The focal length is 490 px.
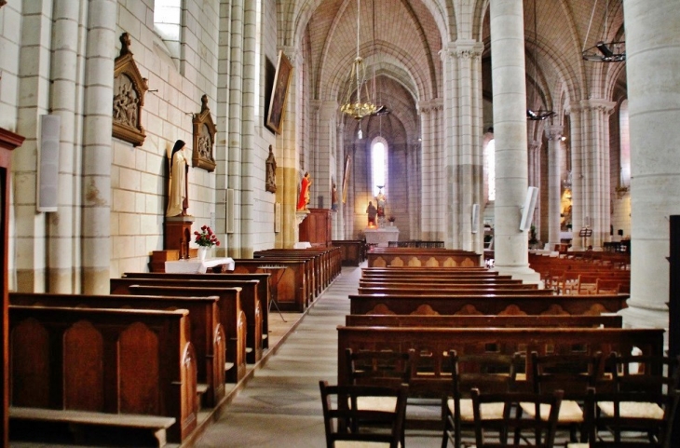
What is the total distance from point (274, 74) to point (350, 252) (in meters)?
9.13

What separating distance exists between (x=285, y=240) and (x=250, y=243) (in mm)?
5185

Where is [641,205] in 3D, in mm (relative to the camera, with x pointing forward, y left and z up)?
(4422, -2708, 167)

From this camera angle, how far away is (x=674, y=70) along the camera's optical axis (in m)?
4.33

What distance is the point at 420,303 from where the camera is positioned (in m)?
5.00

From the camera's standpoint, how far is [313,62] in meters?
22.7

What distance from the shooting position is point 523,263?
343 inches

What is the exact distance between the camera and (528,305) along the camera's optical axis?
16.3ft

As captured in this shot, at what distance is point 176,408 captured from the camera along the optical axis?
3.33m

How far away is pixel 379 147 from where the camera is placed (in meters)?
38.2

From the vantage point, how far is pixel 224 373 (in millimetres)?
4328

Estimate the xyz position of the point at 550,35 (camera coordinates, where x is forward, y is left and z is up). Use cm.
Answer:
(2258, -968, 863)

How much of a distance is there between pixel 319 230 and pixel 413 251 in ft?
23.8

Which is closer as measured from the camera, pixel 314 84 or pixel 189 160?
pixel 189 160

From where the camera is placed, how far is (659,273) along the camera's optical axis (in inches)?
168

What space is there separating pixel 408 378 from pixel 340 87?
80.3 ft

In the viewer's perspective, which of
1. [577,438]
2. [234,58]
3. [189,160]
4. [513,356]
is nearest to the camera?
[513,356]

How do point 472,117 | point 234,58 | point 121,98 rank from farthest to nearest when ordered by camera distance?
1. point 472,117
2. point 234,58
3. point 121,98

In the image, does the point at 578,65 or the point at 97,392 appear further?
the point at 578,65

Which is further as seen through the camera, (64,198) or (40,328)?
(64,198)

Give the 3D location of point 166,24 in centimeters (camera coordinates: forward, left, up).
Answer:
(899, 317, 364)

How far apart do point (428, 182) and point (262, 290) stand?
59.3ft

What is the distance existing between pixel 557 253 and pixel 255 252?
1689 cm
